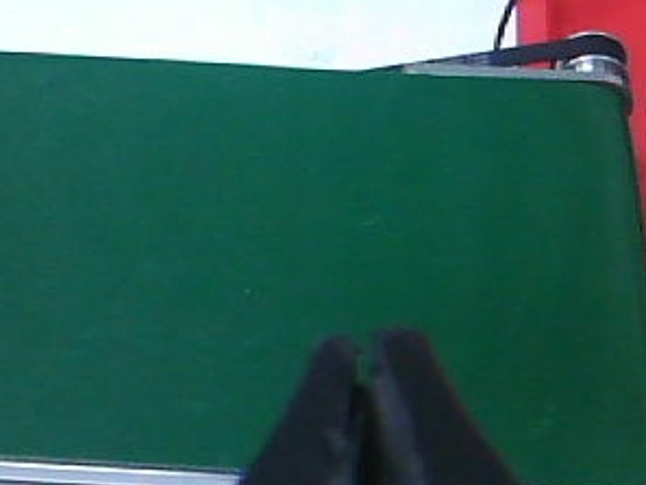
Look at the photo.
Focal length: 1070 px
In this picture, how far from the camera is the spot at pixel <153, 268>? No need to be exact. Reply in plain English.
In camera coordinates, the spot at pixel <153, 268> has a depth of 32 centimetres.
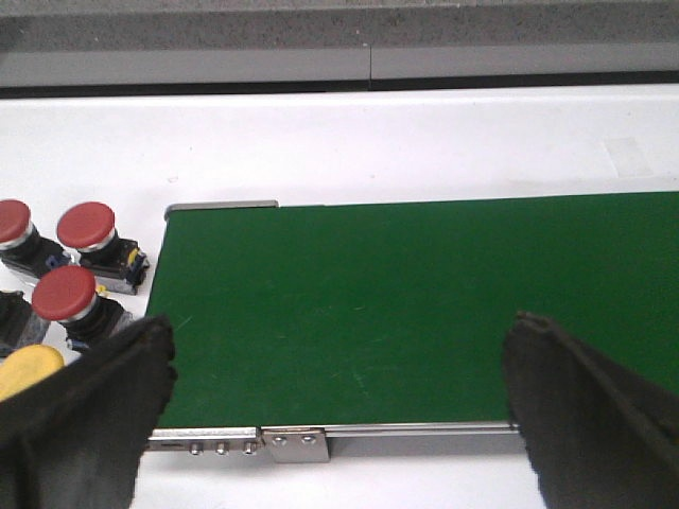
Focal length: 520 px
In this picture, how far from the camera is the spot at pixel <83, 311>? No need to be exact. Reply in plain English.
In camera coordinates, the spot at pixel <83, 311> has a depth of 32 centimetres.
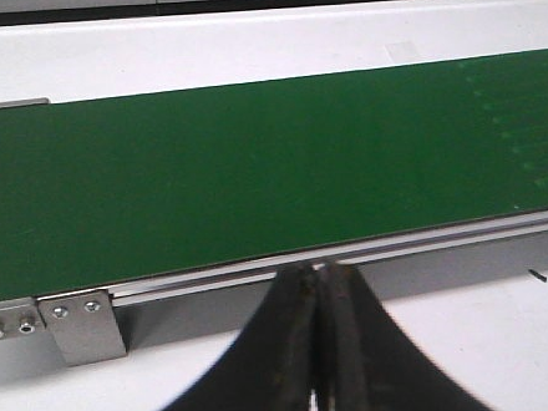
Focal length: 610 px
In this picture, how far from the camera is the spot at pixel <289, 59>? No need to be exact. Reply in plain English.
In camera coordinates, the spot at pixel <289, 59> has a depth of 56 centimetres.
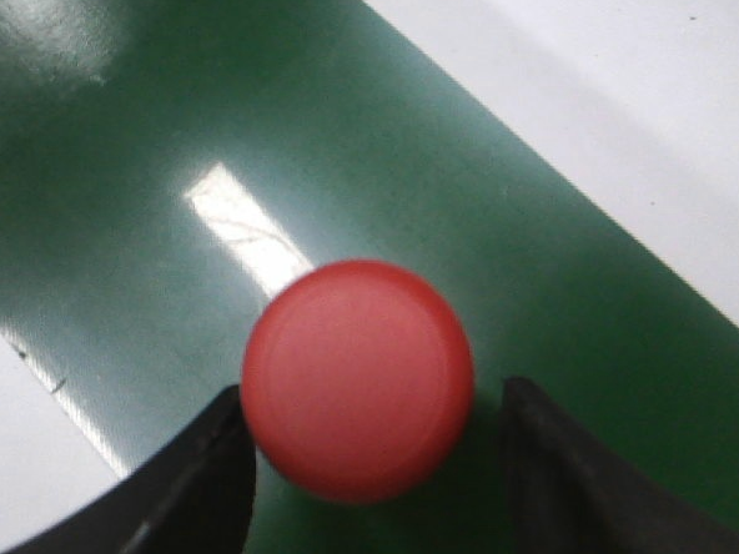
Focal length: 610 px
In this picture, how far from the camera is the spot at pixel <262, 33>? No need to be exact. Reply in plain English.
In camera coordinates, the spot at pixel <262, 33> has a depth of 20 centimetres.
